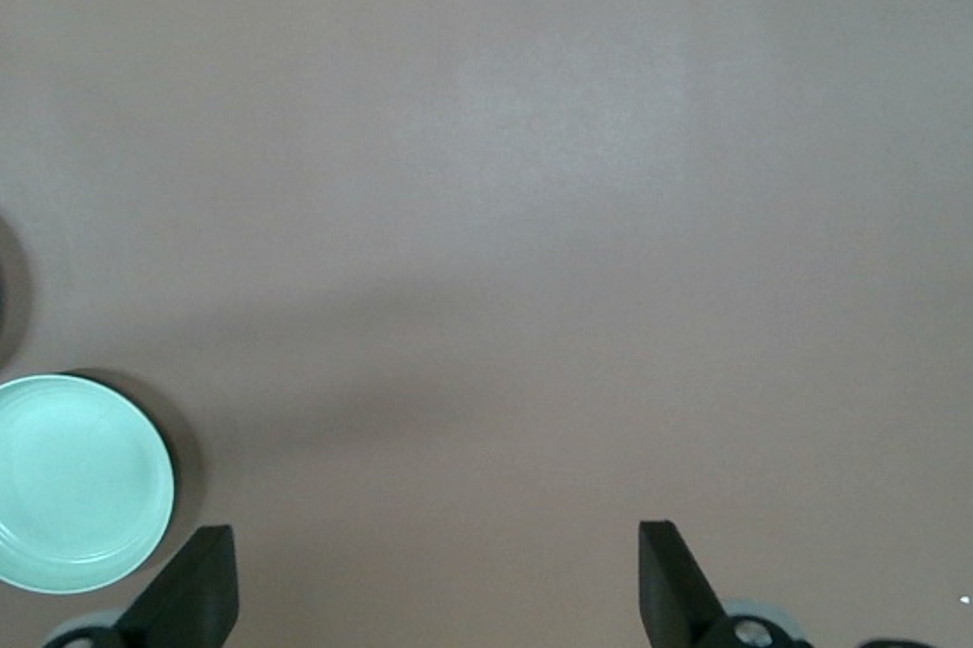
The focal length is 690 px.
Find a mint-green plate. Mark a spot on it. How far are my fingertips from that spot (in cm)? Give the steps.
Where the fingertips would meet: pixel (439, 532), depth ≈ 16.4 cm
Mint-green plate: pixel (57, 473), depth ≈ 59.8 cm
Ahead = object depth - fingertip depth = 59.8 - 16.4 = 43.4 cm
Right of the fingertips ≈ -36.5 cm
Down from the fingertips ≈ 10.9 cm
Straight-line distance = √(ahead² + right² + down²) = √(43.4² + (-36.5)² + 10.9²) = 57.7 cm
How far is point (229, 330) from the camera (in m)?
0.60
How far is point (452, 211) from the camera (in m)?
0.60
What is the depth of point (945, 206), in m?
0.61
